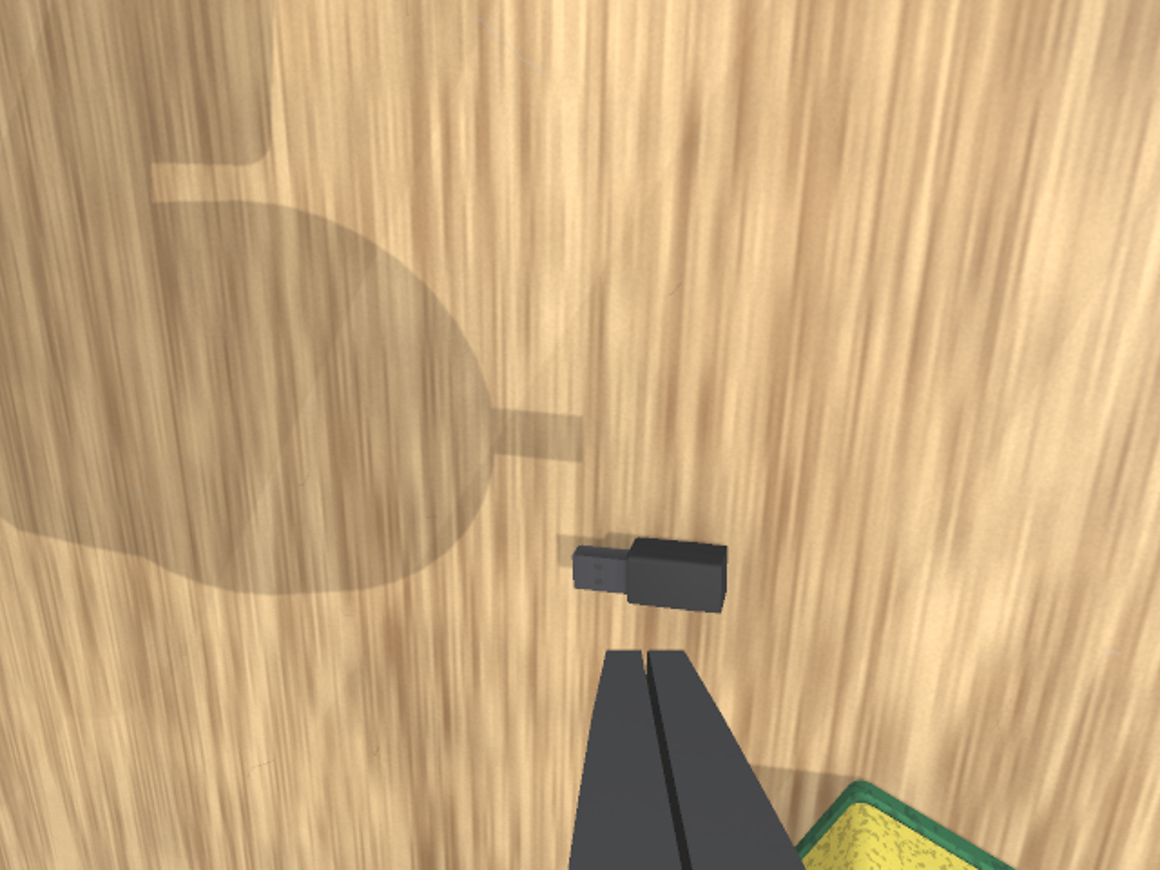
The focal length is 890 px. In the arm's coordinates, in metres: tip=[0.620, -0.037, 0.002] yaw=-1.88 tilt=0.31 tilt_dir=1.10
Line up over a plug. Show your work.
Plug: pixel (657, 573)
Going straight down, the gripper lands at: (733, 431)
Error right in the picture ≈ -0.012 m
Error up in the picture ≈ -0.028 m
Picture right, in the arm's axes = (cos(yaw), sin(yaw)) = (cos(-1.88), sin(-1.88)) = (-0.304, -0.953)
Picture up, in the arm's axes = (-sin(yaw), cos(yaw)) = (0.953, -0.304)
Move = error right · picture right + error up · picture up = -0.012 · (-0.304, -0.953) + (-0.028) · (0.953, -0.304) = (-0.023, 0.020) m
Goal = tip + move = (0.620, -0.037) + (-0.023, 0.020) = (0.597, -0.017) m
Length of the move = √((-0.023)² + 0.020²) = 0.030 m
Lined up before moving (within 0.02 m)? 0.030 ≥ 0.02, so no
